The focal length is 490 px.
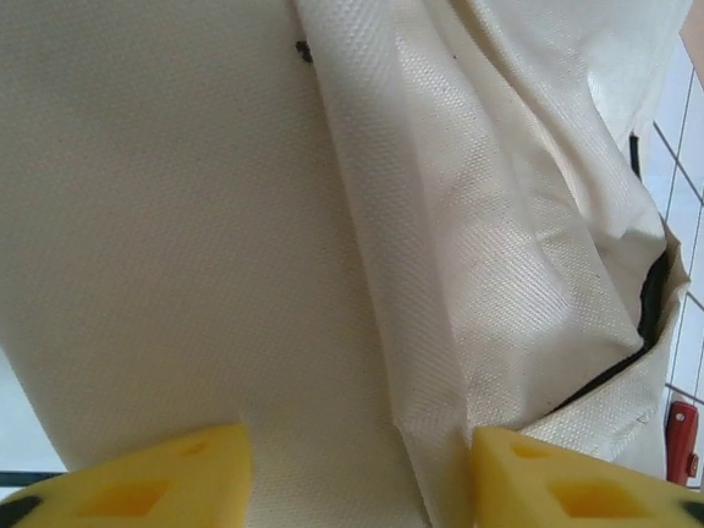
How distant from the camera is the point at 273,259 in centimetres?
8.8

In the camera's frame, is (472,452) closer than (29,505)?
No

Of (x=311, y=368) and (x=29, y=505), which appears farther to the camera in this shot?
(x=311, y=368)

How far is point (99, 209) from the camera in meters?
0.080

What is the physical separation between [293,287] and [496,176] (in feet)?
0.169

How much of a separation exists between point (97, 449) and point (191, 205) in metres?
0.050

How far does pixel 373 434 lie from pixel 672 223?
1.564 ft

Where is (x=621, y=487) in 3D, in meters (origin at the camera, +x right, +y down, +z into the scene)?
(0.039, 0.032, 0.068)

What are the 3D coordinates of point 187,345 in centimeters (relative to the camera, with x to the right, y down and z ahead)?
(-3.0, 1.5, 8.8)

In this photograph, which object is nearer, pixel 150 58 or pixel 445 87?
pixel 150 58

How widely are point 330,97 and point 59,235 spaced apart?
5.0cm

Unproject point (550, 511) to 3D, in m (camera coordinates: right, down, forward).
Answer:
(0.026, 0.032, 0.062)

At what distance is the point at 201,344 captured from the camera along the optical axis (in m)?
0.088

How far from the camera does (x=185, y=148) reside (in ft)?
0.258

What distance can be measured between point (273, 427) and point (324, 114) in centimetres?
5.6

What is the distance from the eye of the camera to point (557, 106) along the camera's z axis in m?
0.133

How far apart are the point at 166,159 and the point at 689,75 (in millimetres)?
541

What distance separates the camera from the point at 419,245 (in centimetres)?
7.9

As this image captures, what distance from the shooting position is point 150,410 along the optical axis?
0.291ft

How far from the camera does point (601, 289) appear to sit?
0.131 m

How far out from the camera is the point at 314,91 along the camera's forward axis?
0.080 meters
